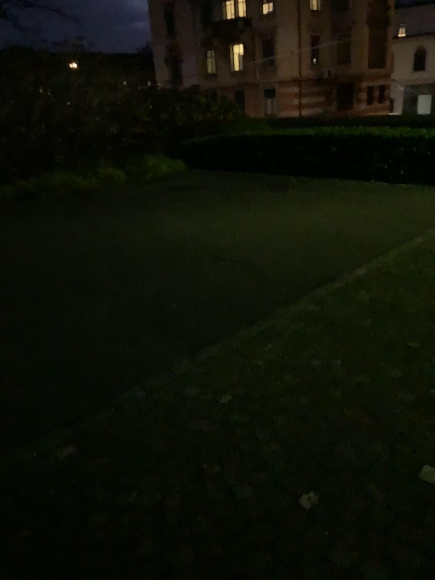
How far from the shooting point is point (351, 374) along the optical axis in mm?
2584

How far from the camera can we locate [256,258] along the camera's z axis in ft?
14.9

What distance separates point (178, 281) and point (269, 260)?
90 cm

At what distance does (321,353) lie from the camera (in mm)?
2809

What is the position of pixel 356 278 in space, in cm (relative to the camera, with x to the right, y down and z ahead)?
(112, -4, 391)

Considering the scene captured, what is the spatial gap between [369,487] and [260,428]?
1.78 ft

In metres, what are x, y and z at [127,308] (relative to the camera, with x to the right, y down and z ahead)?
(-0.67, 0.18, 3.63)

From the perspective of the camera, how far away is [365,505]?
5.77 feet

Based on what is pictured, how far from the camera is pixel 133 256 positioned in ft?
15.8

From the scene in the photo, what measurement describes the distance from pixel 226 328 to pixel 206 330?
135mm

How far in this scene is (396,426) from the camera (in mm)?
2166

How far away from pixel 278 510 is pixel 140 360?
1.36 meters

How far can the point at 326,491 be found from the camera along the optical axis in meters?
1.83

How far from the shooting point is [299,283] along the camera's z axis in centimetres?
390

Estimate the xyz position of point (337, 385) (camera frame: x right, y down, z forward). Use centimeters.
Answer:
(62, 52, 249)

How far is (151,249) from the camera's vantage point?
498 cm

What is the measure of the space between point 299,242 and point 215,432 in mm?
3056
